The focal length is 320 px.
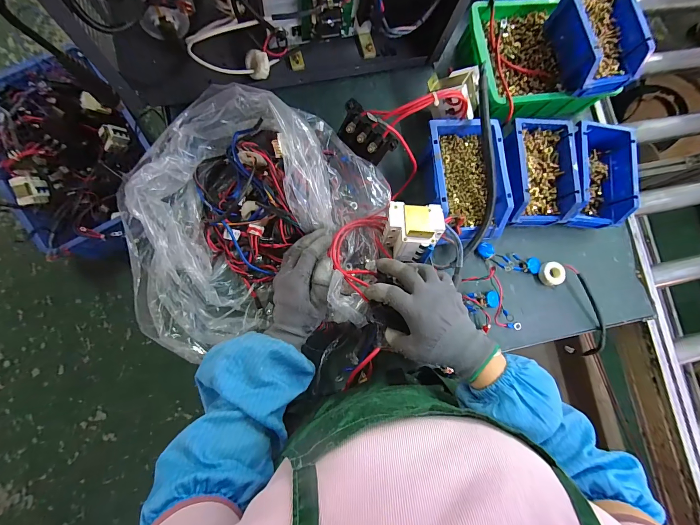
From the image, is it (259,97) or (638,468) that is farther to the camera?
(259,97)

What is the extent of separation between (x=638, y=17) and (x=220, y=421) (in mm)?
793

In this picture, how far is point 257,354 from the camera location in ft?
1.216

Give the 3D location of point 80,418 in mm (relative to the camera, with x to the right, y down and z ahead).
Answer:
(-916, 533, 1094)

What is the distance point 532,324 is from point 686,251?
4.863ft

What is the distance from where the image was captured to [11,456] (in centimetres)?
105.1

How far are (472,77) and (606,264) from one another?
16.12 inches

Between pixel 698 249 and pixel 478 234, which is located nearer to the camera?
pixel 478 234

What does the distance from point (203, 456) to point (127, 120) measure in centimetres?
118.3

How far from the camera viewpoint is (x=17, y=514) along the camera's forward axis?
40.53 inches

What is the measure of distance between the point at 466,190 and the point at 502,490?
16.21 inches

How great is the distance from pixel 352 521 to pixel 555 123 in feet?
1.974

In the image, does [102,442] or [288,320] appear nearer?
[288,320]

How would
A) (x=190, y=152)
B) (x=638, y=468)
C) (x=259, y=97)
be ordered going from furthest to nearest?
(x=190, y=152)
(x=259, y=97)
(x=638, y=468)

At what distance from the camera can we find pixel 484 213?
509 millimetres

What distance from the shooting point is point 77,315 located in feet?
3.727

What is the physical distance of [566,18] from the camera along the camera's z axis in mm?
499

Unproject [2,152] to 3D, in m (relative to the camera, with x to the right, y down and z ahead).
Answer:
(-1.100, -0.349, 1.018)

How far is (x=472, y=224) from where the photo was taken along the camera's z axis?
51.1 cm

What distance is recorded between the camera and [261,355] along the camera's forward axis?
0.370 metres

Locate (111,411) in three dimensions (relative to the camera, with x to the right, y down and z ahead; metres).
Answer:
(-0.836, 0.521, 1.125)

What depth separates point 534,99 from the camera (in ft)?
1.738

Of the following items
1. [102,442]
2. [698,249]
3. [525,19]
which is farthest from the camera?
[698,249]
